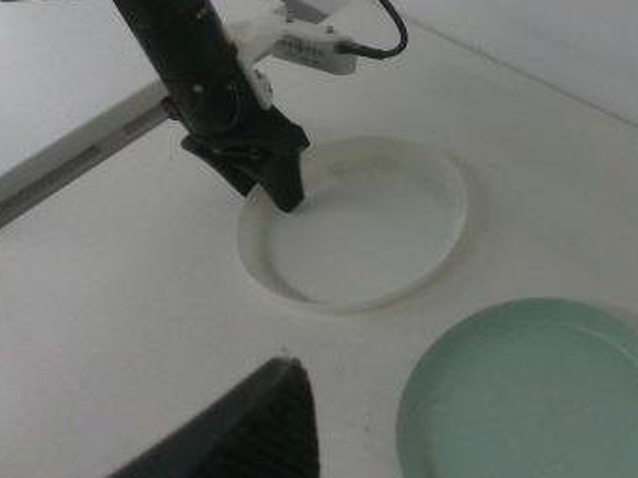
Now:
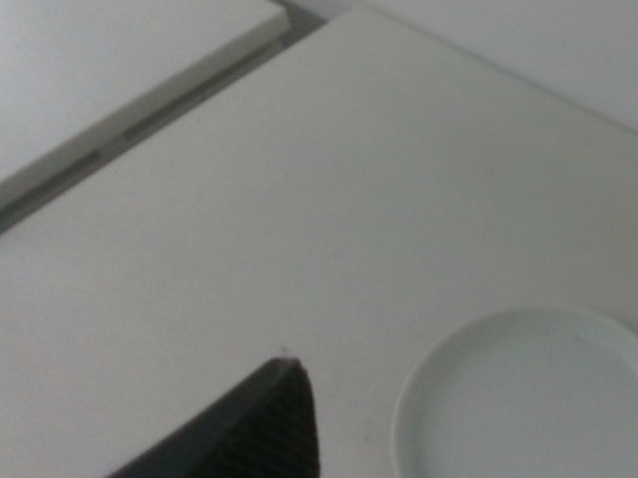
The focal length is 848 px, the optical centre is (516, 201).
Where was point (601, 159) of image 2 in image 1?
[601, 153]
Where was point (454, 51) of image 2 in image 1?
[455, 46]
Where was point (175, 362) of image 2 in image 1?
[176, 354]
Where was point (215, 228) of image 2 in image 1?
[216, 222]
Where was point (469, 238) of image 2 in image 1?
[470, 231]
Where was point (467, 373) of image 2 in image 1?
[468, 366]
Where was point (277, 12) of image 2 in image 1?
[277, 5]
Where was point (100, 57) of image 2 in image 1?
[101, 51]
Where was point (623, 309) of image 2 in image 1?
[624, 302]
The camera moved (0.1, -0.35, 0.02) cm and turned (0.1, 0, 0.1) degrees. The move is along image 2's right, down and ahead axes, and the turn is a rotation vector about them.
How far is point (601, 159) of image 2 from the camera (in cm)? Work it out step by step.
In image 1: (601, 153)
Lens distortion: small
With the camera's turn undone = (601, 153) rotated by (-0.1, 0, -0.1) degrees = (601, 154)
Shift in y = 154 - 159 = -5 px, too small to triangulate
Estimated depth ≈ 77.5 cm
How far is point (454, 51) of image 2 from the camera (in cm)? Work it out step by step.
In image 1: (455, 46)
Lens distortion: small
With the camera's turn undone = (455, 46) rotated by (-0.1, 0, -0.1) degrees = (455, 48)
Shift in y = 48 - 51 = -3 px, too small to triangulate
Estimated depth ≈ 90.0 cm
